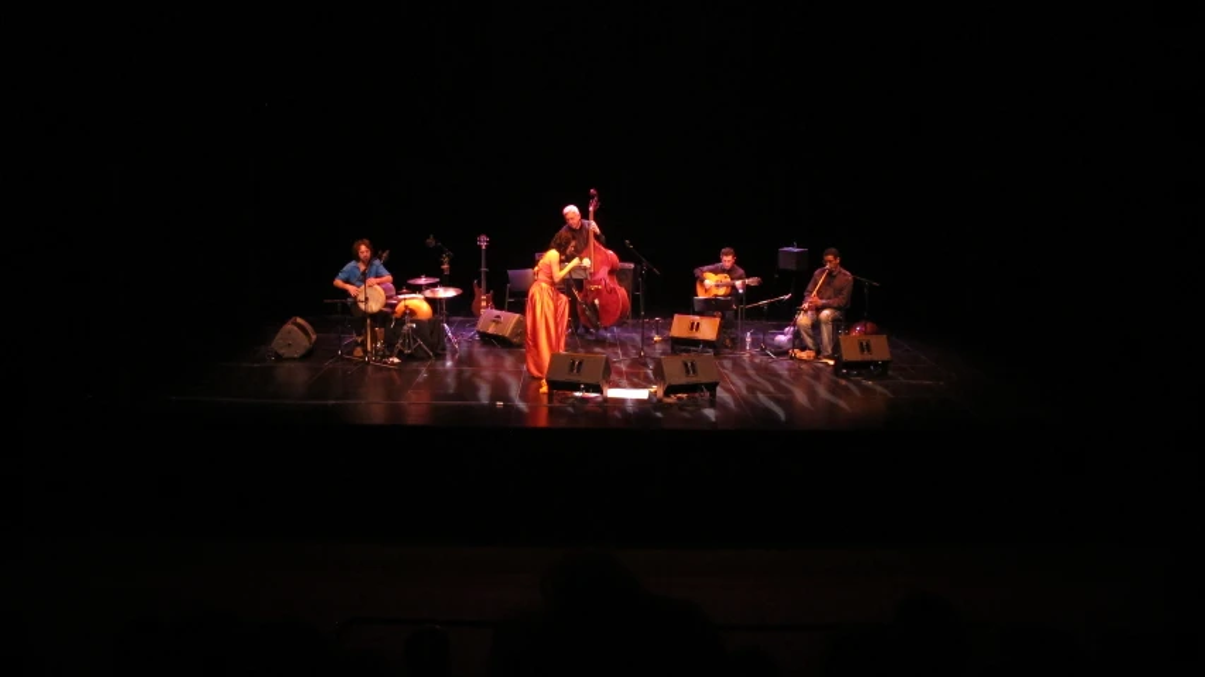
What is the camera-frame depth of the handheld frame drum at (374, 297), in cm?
848.4
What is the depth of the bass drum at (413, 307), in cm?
886.7
